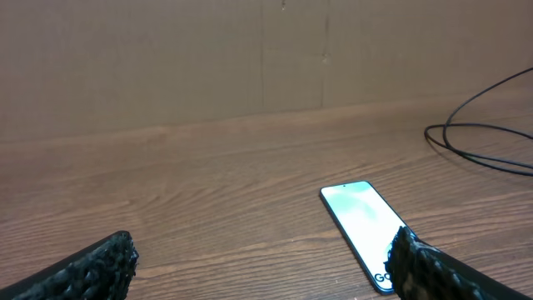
**For alignment with the phone at pixel x=369, y=222, would you move the gripper left or right?**
right

**What's the along-axis gap between the gripper tips and the phone at pixel x=369, y=222?**
about 17.9 centimeters

